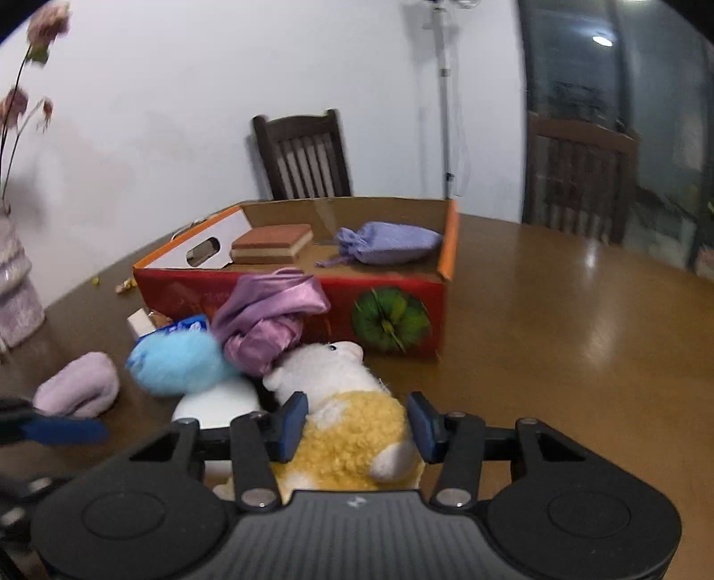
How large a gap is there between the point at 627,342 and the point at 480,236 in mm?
278

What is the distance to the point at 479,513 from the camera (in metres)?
0.053

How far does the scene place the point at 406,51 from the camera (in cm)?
134.5

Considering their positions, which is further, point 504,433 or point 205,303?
point 205,303

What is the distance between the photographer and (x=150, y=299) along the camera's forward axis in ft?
1.055

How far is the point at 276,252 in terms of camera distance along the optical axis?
423 mm

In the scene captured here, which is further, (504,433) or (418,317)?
(418,317)

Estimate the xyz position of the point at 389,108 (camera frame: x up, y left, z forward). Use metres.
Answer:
(1.030, -0.148, 1.363)

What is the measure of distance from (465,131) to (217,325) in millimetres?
1804

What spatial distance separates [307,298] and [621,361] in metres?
0.263

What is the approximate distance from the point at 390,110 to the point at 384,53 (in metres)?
0.307

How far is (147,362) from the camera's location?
179mm

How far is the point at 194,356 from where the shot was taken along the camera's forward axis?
181 millimetres

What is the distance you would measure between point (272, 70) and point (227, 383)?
993 millimetres

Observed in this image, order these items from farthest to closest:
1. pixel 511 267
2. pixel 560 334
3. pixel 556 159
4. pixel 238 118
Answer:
pixel 556 159, pixel 238 118, pixel 511 267, pixel 560 334

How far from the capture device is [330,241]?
0.464 m

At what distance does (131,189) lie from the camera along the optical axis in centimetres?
56.9

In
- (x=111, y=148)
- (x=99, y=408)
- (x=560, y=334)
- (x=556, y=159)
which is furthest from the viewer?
(x=556, y=159)

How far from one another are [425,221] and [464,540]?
409 mm

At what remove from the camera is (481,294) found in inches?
12.93

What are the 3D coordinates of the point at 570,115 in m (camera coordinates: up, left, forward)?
(1.106, -1.135, 1.253)

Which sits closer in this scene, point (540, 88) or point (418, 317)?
point (418, 317)

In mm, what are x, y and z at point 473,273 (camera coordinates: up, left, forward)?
(55, -132, 366)
